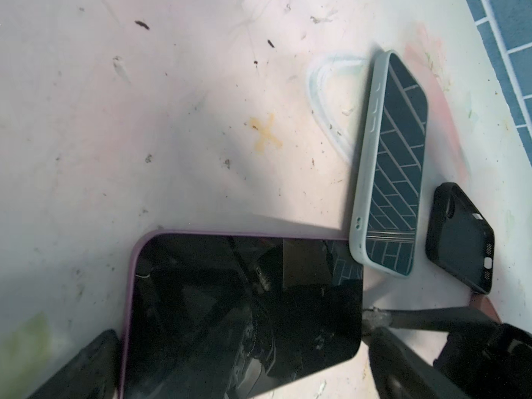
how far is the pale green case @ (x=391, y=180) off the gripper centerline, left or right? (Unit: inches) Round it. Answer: 4 inches right
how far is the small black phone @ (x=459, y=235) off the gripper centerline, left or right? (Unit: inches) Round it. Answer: 9 inches right
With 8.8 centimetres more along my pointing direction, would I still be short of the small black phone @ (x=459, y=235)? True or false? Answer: true
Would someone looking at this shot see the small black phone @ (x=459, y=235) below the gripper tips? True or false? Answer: false
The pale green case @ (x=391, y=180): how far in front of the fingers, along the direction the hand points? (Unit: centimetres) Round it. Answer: 11 centimetres
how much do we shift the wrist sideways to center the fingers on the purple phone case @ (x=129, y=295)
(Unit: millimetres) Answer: 42 millimetres left
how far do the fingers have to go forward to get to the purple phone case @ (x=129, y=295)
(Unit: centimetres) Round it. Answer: 1 centimetre
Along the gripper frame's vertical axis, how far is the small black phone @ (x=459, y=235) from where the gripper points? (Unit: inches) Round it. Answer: 3 inches down
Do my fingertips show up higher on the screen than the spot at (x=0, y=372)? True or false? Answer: true
